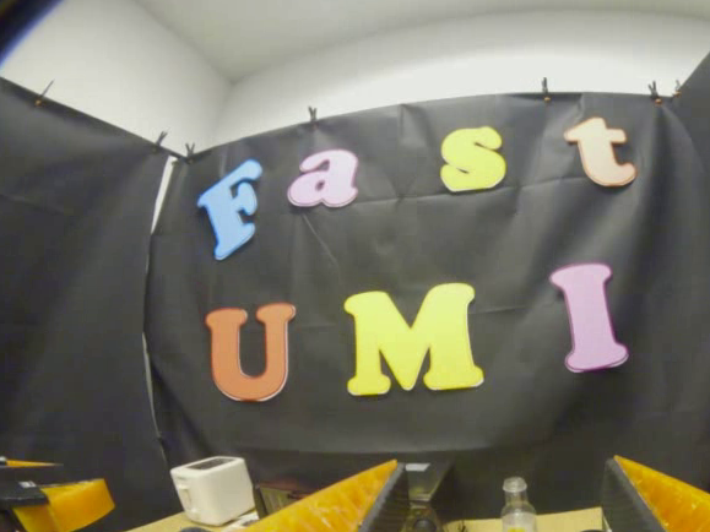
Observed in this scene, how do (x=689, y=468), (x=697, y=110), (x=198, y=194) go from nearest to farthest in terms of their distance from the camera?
(x=689, y=468) → (x=697, y=110) → (x=198, y=194)

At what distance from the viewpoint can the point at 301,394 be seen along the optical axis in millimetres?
1029

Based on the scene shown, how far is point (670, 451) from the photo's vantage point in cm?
63.2

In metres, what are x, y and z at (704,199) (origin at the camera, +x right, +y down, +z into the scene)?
(0.965, -0.266, 0.798)

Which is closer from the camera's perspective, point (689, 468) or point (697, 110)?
point (689, 468)

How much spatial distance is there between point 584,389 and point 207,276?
1.14 metres

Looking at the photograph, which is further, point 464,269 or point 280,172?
point 280,172

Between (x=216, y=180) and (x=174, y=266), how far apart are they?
1.151 ft

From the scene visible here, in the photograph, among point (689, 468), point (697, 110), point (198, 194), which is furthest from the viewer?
point (198, 194)

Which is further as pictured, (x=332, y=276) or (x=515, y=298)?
(x=332, y=276)

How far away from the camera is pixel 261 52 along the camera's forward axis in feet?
6.40

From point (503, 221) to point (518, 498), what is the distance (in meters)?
0.79

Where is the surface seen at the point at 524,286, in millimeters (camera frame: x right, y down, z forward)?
(420, 54, 922)

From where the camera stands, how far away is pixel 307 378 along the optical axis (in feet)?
3.41

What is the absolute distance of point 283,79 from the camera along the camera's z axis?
1.84m

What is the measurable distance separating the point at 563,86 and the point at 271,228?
112.6 centimetres

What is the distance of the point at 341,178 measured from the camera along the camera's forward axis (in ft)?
4.02

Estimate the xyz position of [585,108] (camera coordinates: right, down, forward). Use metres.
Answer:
(0.696, -0.627, 1.058)

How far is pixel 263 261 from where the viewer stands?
1202mm

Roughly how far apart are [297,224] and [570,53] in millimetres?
1389

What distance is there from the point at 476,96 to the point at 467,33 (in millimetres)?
733

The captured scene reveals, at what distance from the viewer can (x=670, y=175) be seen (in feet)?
2.85

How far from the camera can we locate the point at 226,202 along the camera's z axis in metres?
1.28
